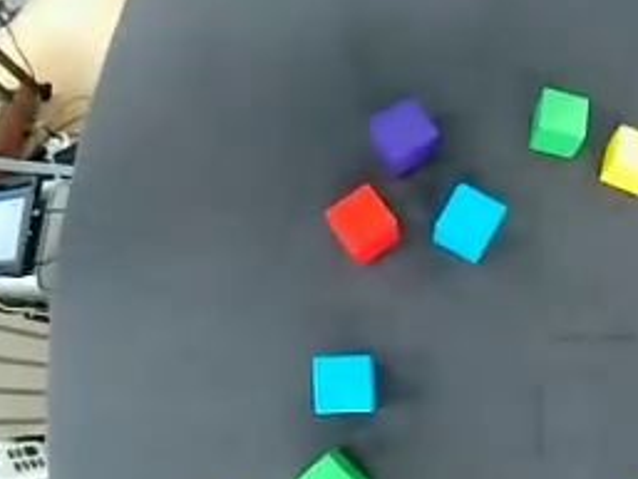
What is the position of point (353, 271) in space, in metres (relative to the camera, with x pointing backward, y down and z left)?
(-0.313, 0.019, -0.021)

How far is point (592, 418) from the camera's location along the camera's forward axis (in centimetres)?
26.0

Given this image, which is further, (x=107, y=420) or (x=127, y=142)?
(x=127, y=142)

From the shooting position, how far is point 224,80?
373 millimetres

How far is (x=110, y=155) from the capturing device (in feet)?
1.229

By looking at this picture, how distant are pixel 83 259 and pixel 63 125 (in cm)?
129.7

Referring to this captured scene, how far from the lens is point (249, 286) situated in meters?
0.323

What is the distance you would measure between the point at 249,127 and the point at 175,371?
0.544ft

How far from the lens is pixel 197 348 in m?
0.318

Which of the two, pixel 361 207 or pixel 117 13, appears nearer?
pixel 361 207

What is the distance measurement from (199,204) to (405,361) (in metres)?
0.169

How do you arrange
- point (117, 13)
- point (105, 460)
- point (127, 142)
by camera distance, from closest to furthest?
point (105, 460), point (127, 142), point (117, 13)

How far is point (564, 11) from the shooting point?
13.53 inches

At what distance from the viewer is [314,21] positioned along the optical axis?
14.76 inches

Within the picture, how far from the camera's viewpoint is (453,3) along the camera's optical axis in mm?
360

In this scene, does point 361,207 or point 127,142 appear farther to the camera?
point 127,142

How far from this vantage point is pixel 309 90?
356 mm

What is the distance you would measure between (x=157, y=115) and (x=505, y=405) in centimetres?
31.3

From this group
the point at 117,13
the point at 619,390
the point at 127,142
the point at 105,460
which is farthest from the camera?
the point at 117,13

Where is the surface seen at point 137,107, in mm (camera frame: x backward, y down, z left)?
(-382, -103, 143)

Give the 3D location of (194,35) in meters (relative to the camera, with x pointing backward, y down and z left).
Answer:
(-0.393, -0.163, 0.106)

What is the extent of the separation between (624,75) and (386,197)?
19.7 centimetres

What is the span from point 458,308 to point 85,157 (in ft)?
0.979
